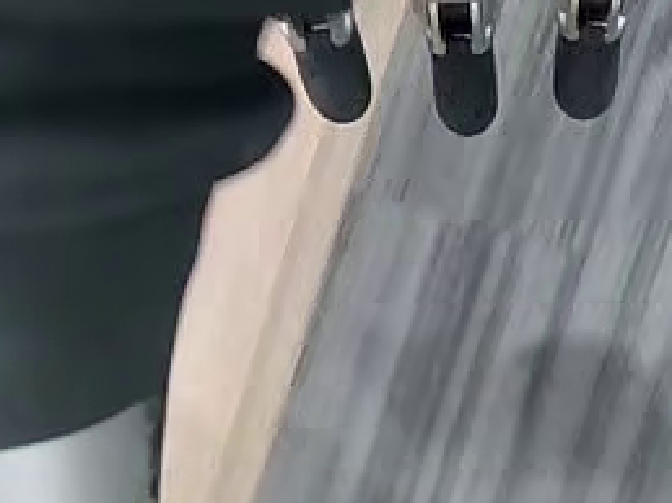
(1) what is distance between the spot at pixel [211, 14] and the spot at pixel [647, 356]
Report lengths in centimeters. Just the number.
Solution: 56.5
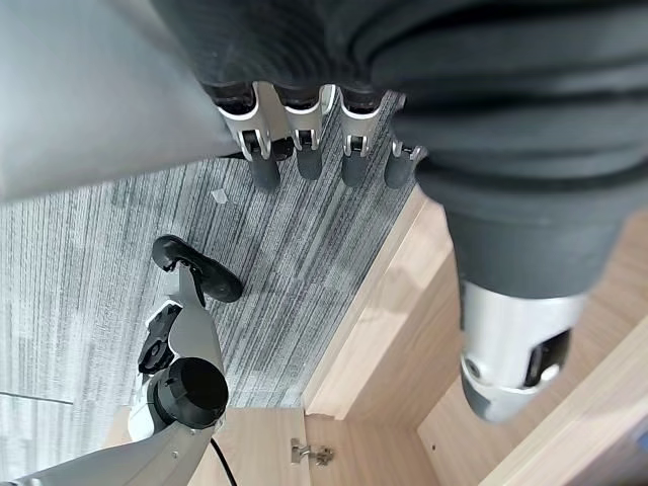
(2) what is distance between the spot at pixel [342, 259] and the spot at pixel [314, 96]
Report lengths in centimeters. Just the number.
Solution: 54.1
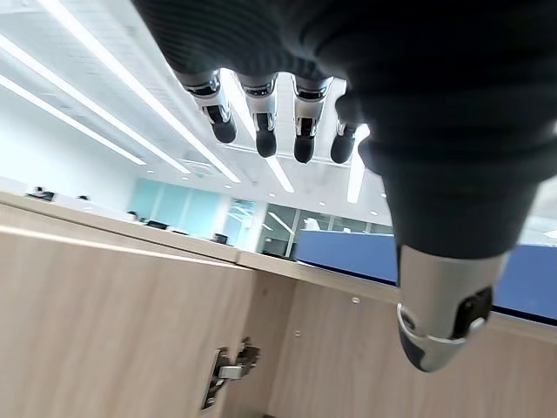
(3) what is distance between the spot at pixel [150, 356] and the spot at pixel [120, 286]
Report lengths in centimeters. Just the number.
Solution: 6.4
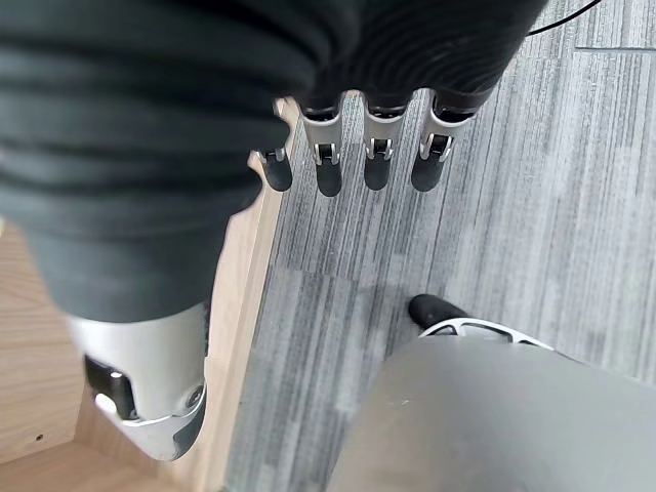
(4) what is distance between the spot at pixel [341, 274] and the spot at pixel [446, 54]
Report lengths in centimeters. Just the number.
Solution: 58.0
